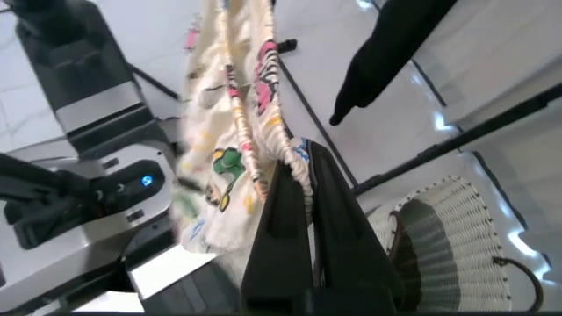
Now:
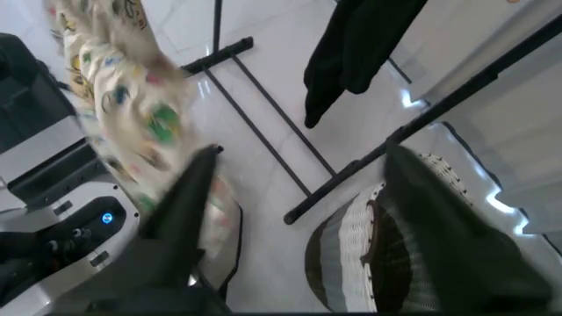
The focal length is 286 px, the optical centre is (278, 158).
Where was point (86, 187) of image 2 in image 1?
[133, 148]
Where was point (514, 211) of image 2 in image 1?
[536, 254]
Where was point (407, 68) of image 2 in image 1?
[445, 91]
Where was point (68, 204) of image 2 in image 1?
[116, 160]
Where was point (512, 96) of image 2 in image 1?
[553, 134]
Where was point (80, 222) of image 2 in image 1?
[123, 179]
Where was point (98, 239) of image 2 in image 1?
[136, 197]
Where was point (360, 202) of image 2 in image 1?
[382, 212]
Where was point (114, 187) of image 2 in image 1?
[158, 153]
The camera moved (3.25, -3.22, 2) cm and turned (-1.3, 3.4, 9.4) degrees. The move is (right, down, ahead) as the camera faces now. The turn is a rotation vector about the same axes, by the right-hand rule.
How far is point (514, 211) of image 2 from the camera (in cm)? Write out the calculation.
Match in image 1: (536, 254)
Lens distortion: too large to triangulate
Estimated depth ≈ 131.3 cm
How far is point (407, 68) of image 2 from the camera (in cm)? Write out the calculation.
Match in image 1: (445, 91)
Lens distortion: small
With the camera's turn undone = (445, 91) rotated by (1.3, -3.4, -9.4) degrees = (411, 62)
Parallax in y = 62 - 68 = -6 px, too small to triangulate
Estimated depth ≈ 141.7 cm
